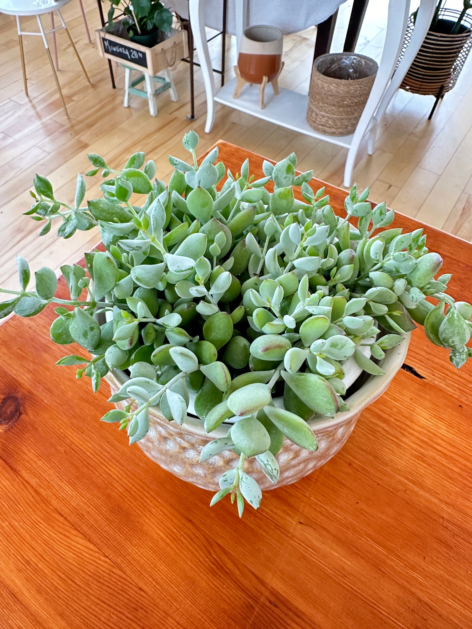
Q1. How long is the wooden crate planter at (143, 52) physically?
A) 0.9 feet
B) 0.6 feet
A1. A)

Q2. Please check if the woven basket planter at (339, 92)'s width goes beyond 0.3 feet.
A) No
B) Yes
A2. B)

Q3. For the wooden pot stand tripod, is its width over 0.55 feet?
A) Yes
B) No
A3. B)

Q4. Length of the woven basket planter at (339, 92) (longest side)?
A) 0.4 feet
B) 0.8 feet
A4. B)

